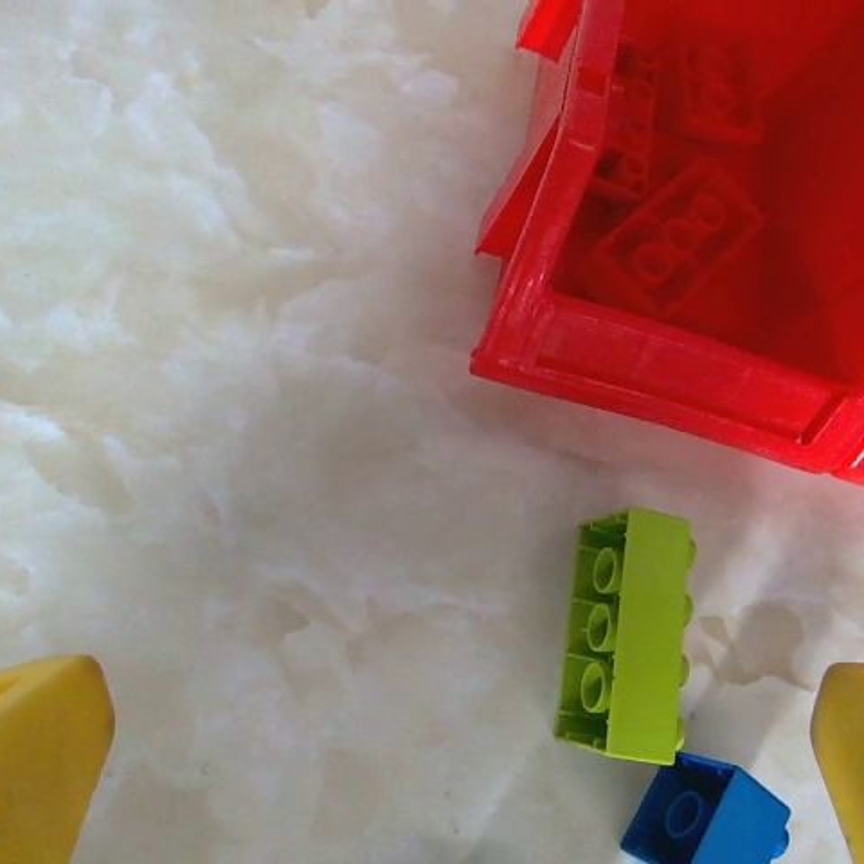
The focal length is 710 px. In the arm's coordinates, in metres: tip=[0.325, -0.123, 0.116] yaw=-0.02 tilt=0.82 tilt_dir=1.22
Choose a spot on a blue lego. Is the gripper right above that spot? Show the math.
Blue lego: at (702, 814)
Spot straight below the gripper: (331, 678)
Offset right in the image ≈ 0.093 m
Offset up in the image ≈ -0.033 m
Image right, in the arm's axes = (cos(yaw), sin(yaw)) = (cos(-0.02), sin(-0.02)) = (1.000, -0.020)
Image up, in the arm's axes = (-sin(yaw), cos(yaw)) = (0.020, 1.000)
Move = offset right × image right + offset up × image up = 0.093 × (1.000, -0.020) + (-0.033) × (0.020, 1.000) = (0.092, -0.035) m
Goal = tip + move = (0.325, -0.123) + (0.092, -0.035) = (0.417, -0.158) m
Distance to move = √(0.092² + (-0.035)²) = 0.098 m
Lined up (within 0.02 m)? 0.098 ≥ 0.02, so no
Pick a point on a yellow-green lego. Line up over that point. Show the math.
Yellow-green lego: at (625, 630)
Spot straight below the gripper: (331, 678)
Offset right in the image ≈ 0.069 m
Offset up in the image ≈ 0.012 m
Image right, in the arm's axes = (cos(yaw), sin(yaw)) = (cos(-0.02), sin(-0.02)) = (1.000, -0.020)
Image up, in the arm's axes = (-sin(yaw), cos(yaw)) = (0.020, 1.000)
Move = offset right × image right + offset up × image up = 0.069 × (1.000, -0.020) + 0.012 × (0.020, 1.000) = (0.069, 0.011) m
Goal = tip + move = (0.325, -0.123) + (0.069, 0.011) = (0.394, -0.112) m
Distance to move = √(0.069² + 0.011²) = 0.070 m
Lined up before moving (within 0.02 m)? 0.070 ≥ 0.02, so no
